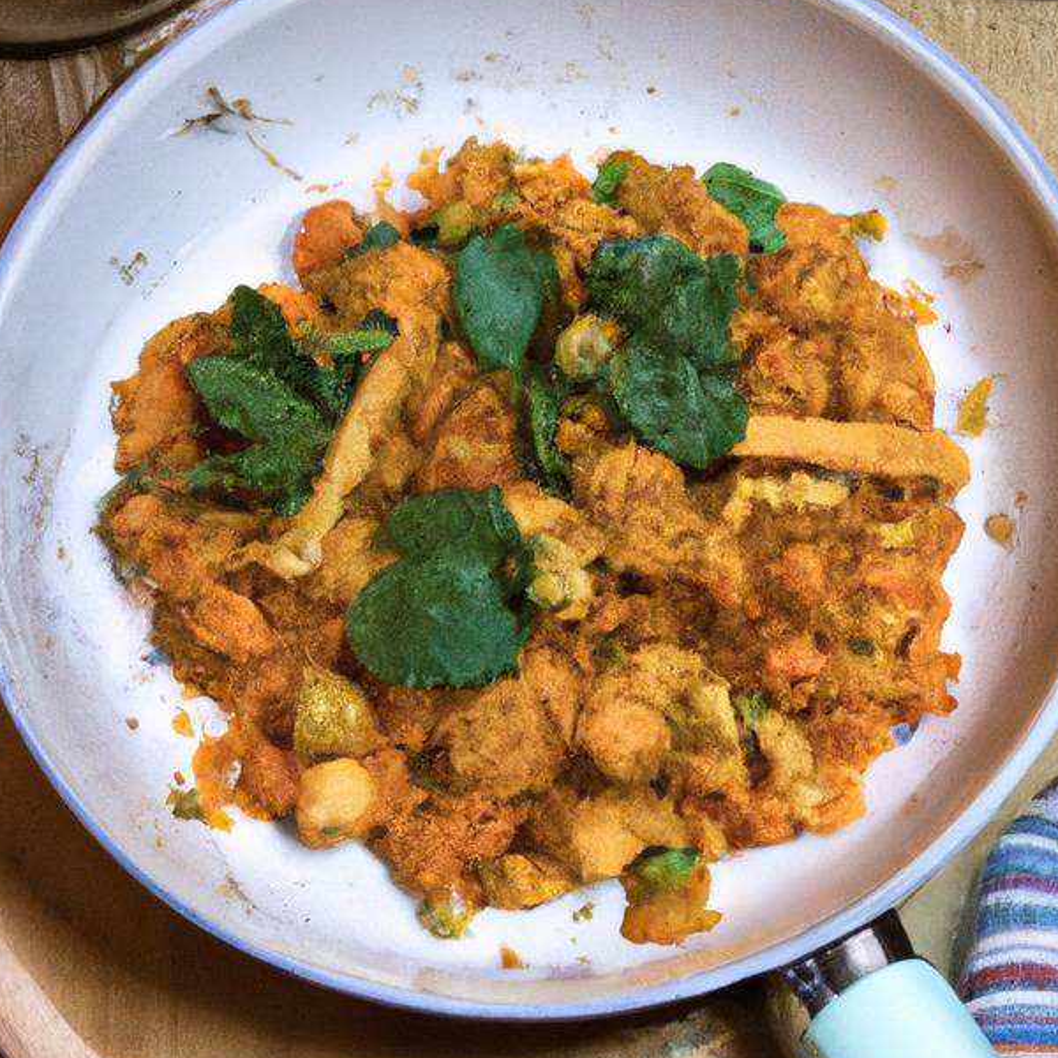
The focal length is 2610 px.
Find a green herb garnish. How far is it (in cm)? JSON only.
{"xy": [672, 344], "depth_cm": 54.9}
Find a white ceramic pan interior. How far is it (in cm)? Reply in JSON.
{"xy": [577, 96], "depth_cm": 62.1}
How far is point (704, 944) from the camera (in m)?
0.55
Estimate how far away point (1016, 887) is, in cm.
58.5
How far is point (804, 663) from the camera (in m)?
0.55
